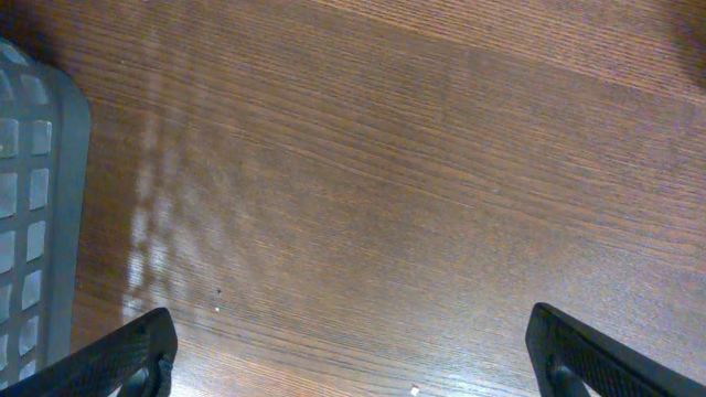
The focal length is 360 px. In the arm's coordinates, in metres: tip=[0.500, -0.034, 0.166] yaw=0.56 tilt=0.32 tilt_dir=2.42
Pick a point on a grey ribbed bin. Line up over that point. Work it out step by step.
Grey ribbed bin: pixel (45, 120)
Spot straight below the gripper: (374, 210)
Gap right in the picture ≈ -0.209 m
Gap up in the picture ≈ 0.060 m
Picture right, in the arm's axes = (cos(yaw), sin(yaw)) = (cos(0.56), sin(0.56)) = (0.847, 0.531)
Picture up, in the arm's axes = (-sin(yaw), cos(yaw)) = (-0.531, 0.847)
Move = gap right · picture right + gap up · picture up = -0.209 · (0.847, 0.531) + 0.060 · (-0.531, 0.847) = (-0.209, -0.060) m
Goal = tip + move = (0.500, -0.034) + (-0.209, -0.060) = (0.291, -0.094) m
Length of the move = √((-0.209)² + (-0.060)²) = 0.217 m
Lined up already (within 0.02 m)? 0.217 ≥ 0.02, so no
